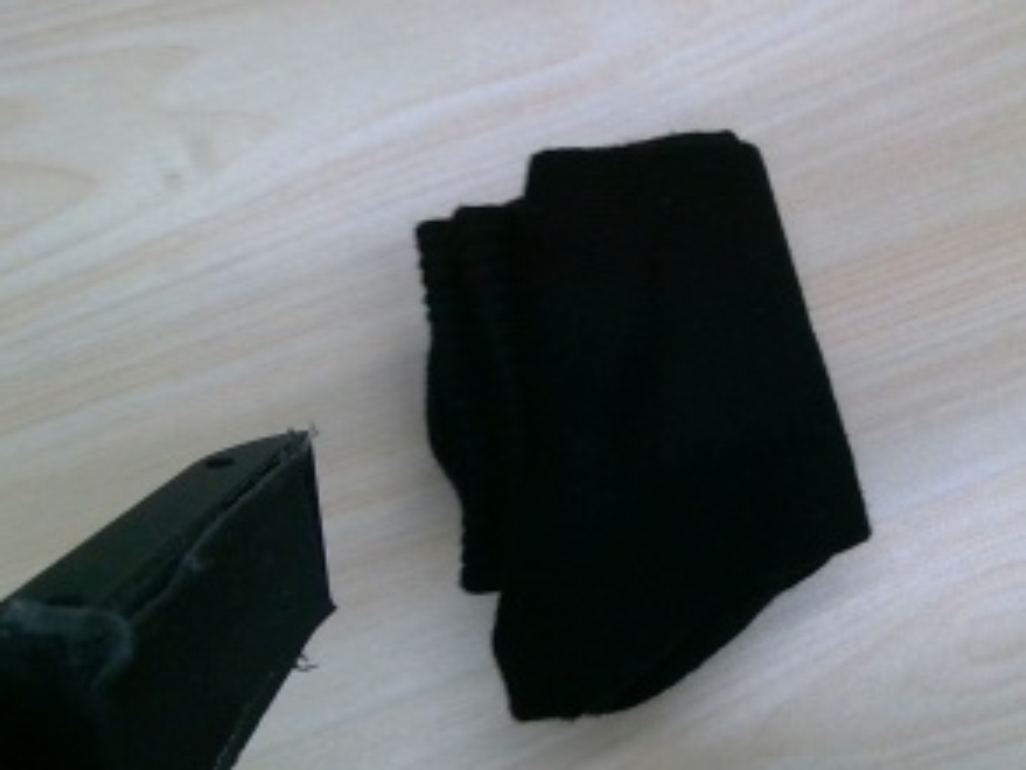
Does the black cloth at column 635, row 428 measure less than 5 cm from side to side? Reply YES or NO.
NO
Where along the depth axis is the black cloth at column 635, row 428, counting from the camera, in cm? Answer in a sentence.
The black cloth at column 635, row 428 appears at a camera distance of 15 cm.
